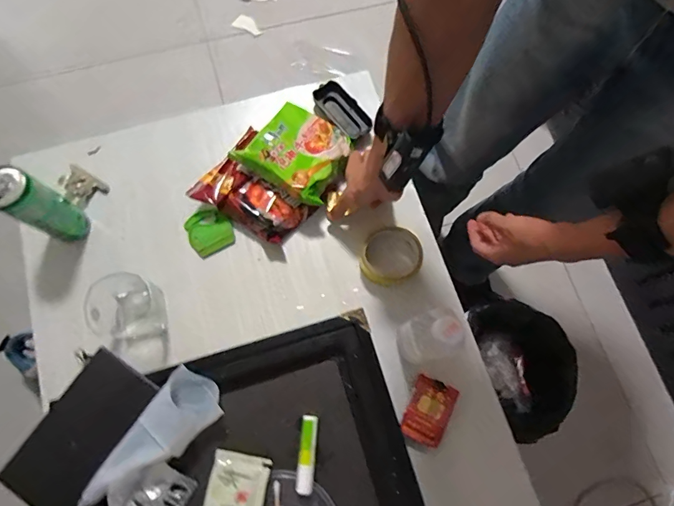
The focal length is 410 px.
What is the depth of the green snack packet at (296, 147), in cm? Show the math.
Opposite edges: (233, 150), (321, 205)
Actual span ≈ 15.6 cm
Span in the image = √((321 - 233)² + (205 - 150)²) = 104 px
Depth = focal length × actual span / span in the image = 410 × 15.6 / 104 = 61.5 cm
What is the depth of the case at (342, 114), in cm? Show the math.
Opposite edges: (316, 88), (366, 135)
Actual span ≈ 11.3 cm
Span in the image = √((366 - 316)² + (135 - 88)²) = 69 px
Depth = focal length × actual span / span in the image = 410 × 11.3 / 69 = 67.1 cm
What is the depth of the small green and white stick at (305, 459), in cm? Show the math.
Opposite edges: (310, 414), (303, 496)
Actual span ≈ 9.7 cm
Span in the image = √((310 - 303)² + (496 - 414)²) = 82 px
Depth = focal length × actual span / span in the image = 410 × 9.7 / 82 = 48.5 cm
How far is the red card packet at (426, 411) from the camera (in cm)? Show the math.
Opposite edges: (440, 381), (417, 445)
Actual span ≈ 9.1 cm
Span in the image = √((440 - 417)² + (445 - 381)²) = 68 px
Depth = focal length × actual span / span in the image = 410 × 9.1 / 68 = 54.9 cm
